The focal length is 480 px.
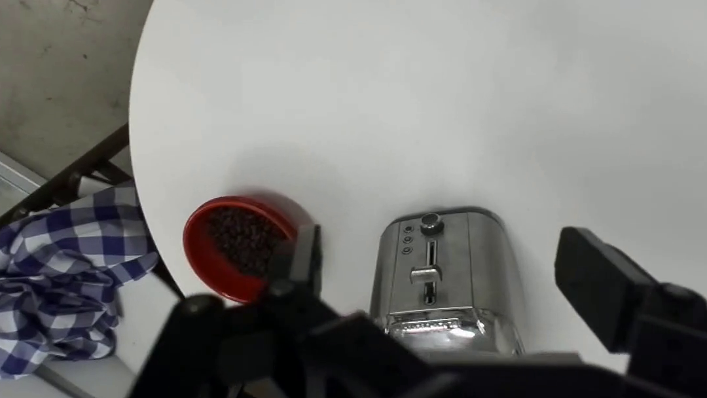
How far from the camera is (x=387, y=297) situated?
0.493 m

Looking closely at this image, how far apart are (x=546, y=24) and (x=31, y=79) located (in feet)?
5.669

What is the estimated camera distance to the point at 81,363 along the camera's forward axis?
1.287 m

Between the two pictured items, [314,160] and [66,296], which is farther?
[66,296]

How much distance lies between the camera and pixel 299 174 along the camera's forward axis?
24.30 inches

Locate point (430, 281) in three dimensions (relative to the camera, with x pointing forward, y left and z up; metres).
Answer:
(0.476, -0.076, -0.082)

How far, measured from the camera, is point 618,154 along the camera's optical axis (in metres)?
0.513

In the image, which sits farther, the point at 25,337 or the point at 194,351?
the point at 25,337

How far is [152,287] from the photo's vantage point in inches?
42.98

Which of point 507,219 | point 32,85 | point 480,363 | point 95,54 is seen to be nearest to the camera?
point 480,363

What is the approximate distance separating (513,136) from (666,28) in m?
0.167

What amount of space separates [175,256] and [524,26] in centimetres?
58.1

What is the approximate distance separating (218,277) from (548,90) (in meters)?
0.479

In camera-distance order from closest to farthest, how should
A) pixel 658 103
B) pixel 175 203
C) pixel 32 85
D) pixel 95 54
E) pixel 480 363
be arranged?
pixel 480 363 → pixel 658 103 → pixel 175 203 → pixel 95 54 → pixel 32 85

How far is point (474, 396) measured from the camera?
7.9cm

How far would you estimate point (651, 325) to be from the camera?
0.327ft

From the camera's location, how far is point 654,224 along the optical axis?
1.779ft

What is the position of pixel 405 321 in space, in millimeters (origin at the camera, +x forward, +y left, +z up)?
(452, -49, -115)

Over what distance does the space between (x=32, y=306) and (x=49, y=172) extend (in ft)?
3.270

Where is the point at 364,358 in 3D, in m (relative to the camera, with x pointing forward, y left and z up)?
(0.089, -0.002, -0.029)

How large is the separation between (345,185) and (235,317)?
1.637 feet

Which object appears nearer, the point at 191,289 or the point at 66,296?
the point at 191,289

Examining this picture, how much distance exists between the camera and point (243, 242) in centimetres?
64.2
